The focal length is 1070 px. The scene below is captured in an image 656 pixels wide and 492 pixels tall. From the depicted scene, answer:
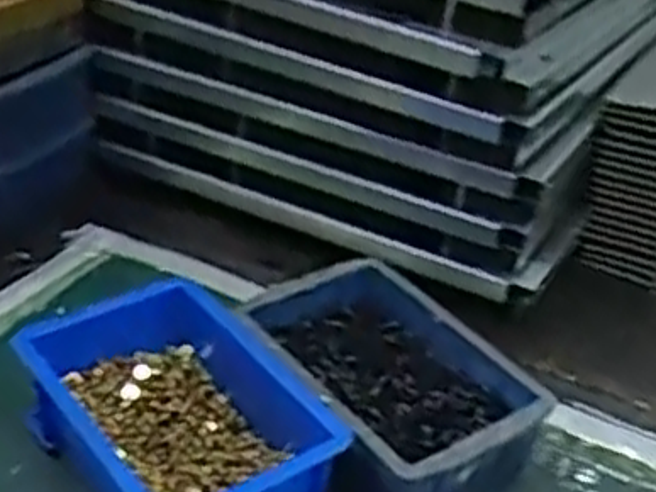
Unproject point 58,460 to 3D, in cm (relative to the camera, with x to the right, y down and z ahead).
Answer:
(-13.1, 10.4, 52.1)

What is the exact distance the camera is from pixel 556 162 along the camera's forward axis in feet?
1.975

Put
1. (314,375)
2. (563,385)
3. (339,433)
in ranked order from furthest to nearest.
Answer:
1. (563,385)
2. (314,375)
3. (339,433)

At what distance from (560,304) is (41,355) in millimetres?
306

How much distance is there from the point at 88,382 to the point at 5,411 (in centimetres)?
4.6

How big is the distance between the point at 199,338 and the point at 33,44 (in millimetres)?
235

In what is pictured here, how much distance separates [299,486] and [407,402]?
0.088 metres

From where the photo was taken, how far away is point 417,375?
548 mm

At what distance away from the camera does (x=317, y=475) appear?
1.533 ft

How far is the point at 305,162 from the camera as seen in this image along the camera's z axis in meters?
0.700

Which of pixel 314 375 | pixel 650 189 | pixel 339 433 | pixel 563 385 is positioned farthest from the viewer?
pixel 650 189

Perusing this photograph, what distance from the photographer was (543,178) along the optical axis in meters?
0.589

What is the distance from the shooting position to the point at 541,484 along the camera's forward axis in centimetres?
52.6

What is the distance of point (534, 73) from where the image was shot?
1.843ft

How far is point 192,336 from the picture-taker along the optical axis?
554 mm

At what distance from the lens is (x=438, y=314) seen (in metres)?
0.550

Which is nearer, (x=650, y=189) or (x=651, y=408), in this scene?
(x=651, y=408)

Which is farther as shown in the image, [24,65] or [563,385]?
[24,65]

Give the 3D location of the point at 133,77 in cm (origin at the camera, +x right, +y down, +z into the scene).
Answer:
(-12.8, -11.1, 70.9)

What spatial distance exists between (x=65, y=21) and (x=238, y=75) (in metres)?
0.114

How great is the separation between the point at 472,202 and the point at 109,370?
233 millimetres

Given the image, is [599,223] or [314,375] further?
[599,223]

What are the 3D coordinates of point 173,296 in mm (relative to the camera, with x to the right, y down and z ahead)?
(-78, 25, 546)
